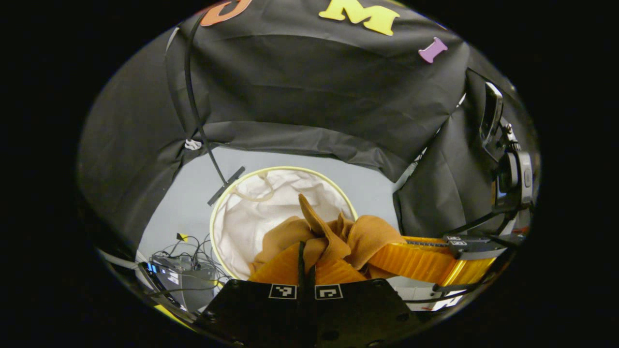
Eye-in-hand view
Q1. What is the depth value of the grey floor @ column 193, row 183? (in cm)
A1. 87.2 centimetres

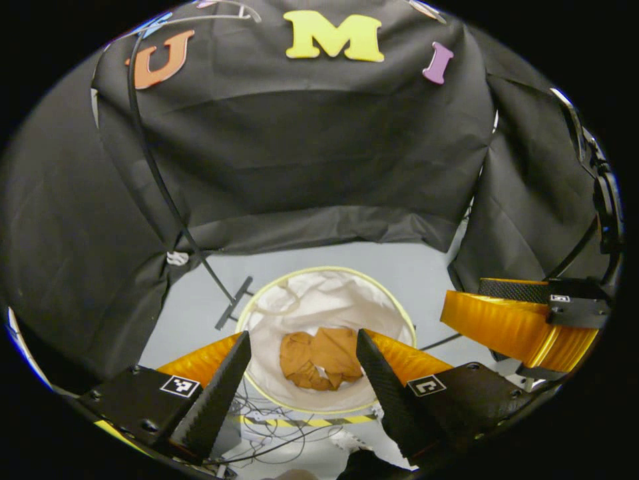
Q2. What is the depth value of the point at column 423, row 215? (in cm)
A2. 106.1 centimetres

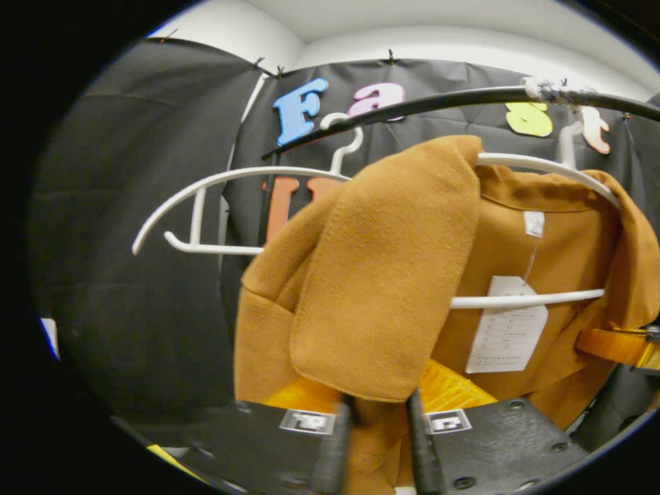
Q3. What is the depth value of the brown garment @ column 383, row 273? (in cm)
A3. 8.2 centimetres

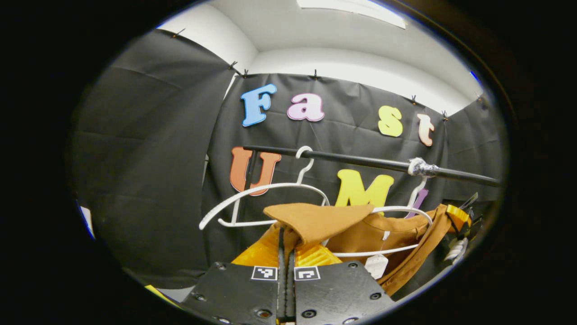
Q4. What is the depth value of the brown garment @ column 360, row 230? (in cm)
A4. 16.5 centimetres

